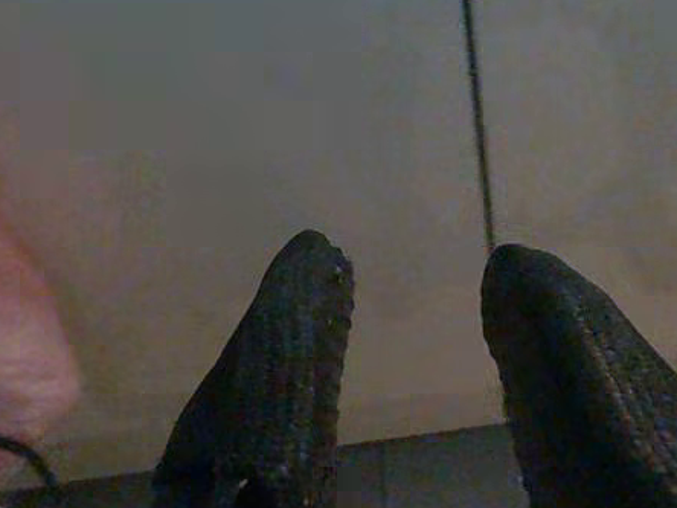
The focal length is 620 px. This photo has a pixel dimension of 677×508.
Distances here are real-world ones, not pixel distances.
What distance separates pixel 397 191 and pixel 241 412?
13.11 inches

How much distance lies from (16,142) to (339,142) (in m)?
0.175

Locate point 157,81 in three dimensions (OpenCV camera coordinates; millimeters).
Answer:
(-90, -86, 309)

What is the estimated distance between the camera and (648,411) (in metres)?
0.062

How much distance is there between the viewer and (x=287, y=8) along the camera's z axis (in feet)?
0.910

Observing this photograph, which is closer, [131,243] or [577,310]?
[577,310]

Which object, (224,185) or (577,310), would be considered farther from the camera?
(224,185)

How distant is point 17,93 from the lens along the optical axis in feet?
1.018

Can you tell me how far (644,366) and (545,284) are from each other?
0.055ft

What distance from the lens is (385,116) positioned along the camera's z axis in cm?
33.5

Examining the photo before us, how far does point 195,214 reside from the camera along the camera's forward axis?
1.303 feet

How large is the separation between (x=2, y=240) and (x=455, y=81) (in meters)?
0.237

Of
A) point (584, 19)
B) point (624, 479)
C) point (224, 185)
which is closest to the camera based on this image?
point (624, 479)

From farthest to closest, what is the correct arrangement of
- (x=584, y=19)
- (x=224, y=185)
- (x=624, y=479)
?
(x=224, y=185) → (x=584, y=19) → (x=624, y=479)

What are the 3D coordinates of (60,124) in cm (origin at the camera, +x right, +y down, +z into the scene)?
(-14.6, -6.8, 32.9)

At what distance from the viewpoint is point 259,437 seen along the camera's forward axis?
6.2cm

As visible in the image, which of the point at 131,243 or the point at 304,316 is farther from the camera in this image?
the point at 131,243

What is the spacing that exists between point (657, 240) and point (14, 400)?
1.452 ft

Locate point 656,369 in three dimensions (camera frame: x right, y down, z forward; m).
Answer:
(0.035, 0.013, 0.067)

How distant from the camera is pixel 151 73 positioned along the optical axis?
1.001ft

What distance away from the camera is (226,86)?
313mm

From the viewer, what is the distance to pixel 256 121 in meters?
0.334

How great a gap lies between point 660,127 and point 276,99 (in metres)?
0.223
